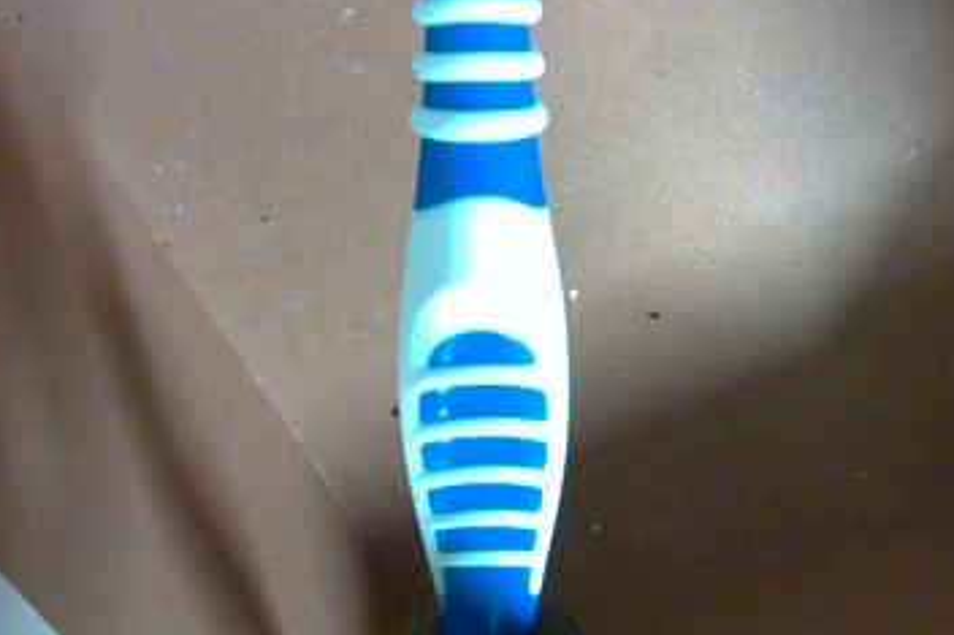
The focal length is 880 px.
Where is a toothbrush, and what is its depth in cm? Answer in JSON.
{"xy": [483, 367], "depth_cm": 7.8}
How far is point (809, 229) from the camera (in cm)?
16.8
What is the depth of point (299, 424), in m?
0.188
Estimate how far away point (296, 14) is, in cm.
15.1
